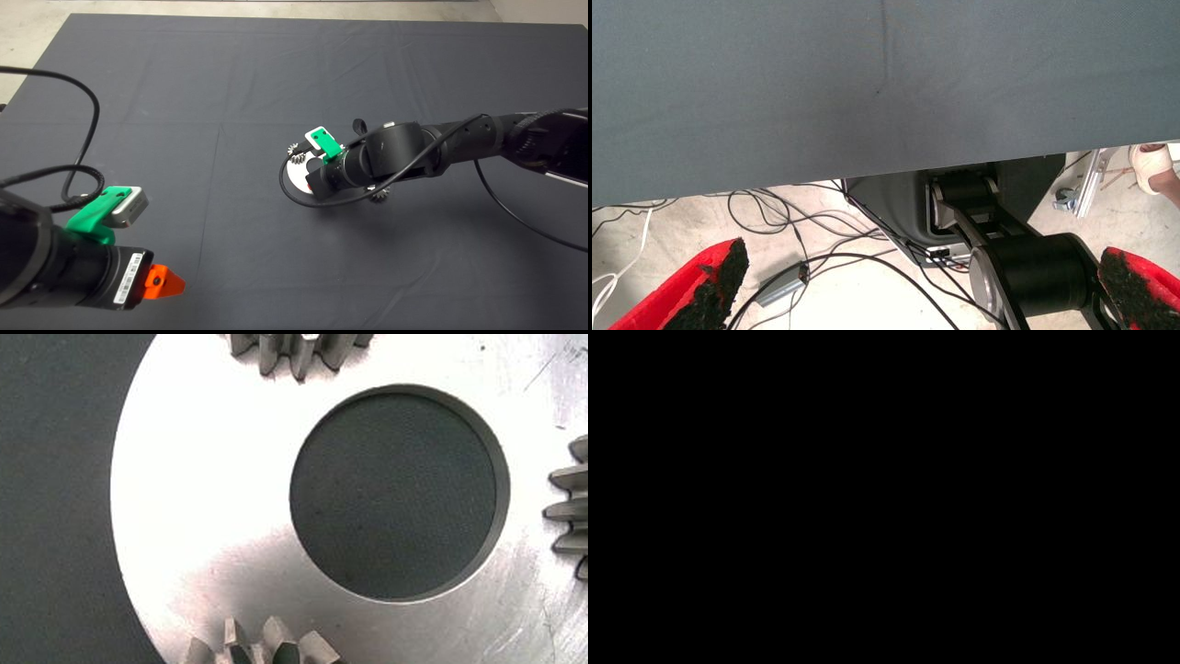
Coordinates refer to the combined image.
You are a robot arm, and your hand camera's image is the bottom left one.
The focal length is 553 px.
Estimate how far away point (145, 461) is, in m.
0.132
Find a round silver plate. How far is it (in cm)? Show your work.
Pixel: (554, 353)
Opposite edges: (112, 491), (561, 491)
Apparent span = 561 - 112 = 449 px
True span ≈ 10.4 cm
Distance = focal length × true span / apparent span = 553 × 10.4 / 449 = 12.8 cm
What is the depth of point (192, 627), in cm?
13.3
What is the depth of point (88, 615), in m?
0.141
